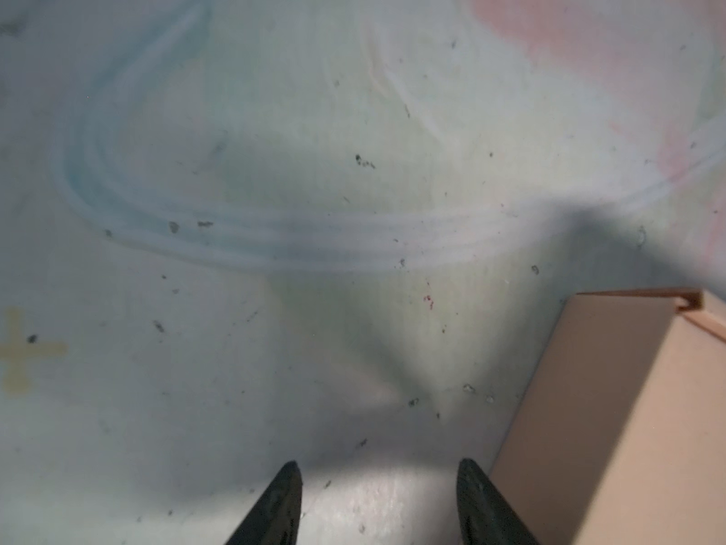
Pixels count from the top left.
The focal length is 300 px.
**Distance between the box wall at 660,424 and the spot at pixel 294,205 please
Measure in cm. Roughly is fine. Answer in a sentence.**
That's roughly 12cm.

**Distance, the spot at pixel 109,473 to the spot at pixel 610,174 (cm)? Roughly is fine. Tell me briefly.**
Around 20cm, point to point.

**How far off is the box wall at 660,424 from whoever took this picture (cm)? Roughly is fine. Tell me briefly.**
Close to 7cm.

**Check whether the distance from the camera to the spot at pixel 683,345 exceeds 20cm. (Y/N)**
N.

**How far apart, point to point, are the spot at pixel 683,345 and the spot at pixel 295,220 (cm)? Roughly is fine. Tell me briefly.**
About 12cm, straight-line.

**How far off is the spot at pixel 294,205 from whoever took this picture (cm)? Roughly is fine. Tell me briefly.**
Close to 11cm.

**Estimate depth: the spot at pixel 610,174. Measure in cm. Roughly is fine. Tell me briefly.**
12cm from the camera.

